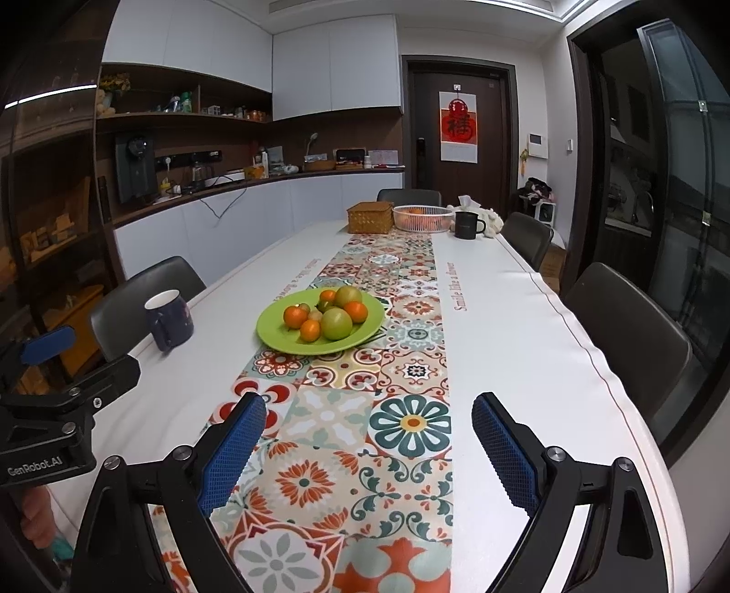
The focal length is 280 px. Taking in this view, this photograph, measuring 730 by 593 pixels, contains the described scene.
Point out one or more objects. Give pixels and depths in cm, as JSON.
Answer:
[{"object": "dark blue mug", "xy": [170, 319], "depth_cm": 40.5}, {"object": "black mug", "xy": [468, 225], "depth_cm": 93.6}, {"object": "woven box", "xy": [371, 217], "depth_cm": 101.2}, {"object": "white slotted basket", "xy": [421, 218], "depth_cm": 101.3}, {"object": "green plate", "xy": [274, 333], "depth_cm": 44.1}]

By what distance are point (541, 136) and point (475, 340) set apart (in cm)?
233.0

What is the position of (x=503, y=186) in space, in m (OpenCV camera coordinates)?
(1.187, -1.128, 2.095)

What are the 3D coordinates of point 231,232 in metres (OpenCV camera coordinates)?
(-0.765, -0.453, 1.387)

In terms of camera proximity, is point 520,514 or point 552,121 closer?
point 520,514

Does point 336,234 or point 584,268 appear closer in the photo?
point 336,234

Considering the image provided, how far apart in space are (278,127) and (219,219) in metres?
1.343

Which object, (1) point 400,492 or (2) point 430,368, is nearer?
(1) point 400,492

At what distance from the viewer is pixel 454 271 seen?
0.679 m

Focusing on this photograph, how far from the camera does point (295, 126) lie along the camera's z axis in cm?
198.5

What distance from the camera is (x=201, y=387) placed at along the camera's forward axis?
343 mm

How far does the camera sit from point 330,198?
6.639 ft

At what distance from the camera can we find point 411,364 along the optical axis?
38.3 cm

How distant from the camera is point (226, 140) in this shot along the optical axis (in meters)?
1.667

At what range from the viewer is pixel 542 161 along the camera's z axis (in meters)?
1.773

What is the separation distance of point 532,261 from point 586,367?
1.664ft

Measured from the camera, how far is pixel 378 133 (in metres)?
1.941

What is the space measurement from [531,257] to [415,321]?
1.801 ft
